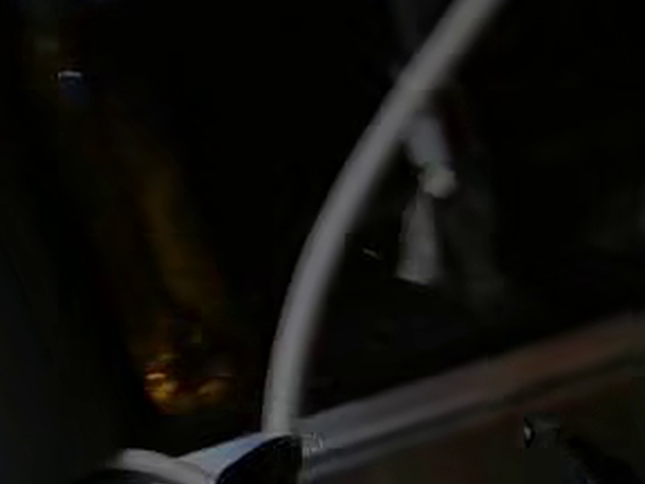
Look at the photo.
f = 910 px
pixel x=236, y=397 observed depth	0.483 meters.
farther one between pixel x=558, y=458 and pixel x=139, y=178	Pixel x=139, y=178.
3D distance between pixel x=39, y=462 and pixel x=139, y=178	0.145 meters.
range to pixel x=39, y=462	0.421 meters.
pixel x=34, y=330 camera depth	0.418 meters.
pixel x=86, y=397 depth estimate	0.441 meters.
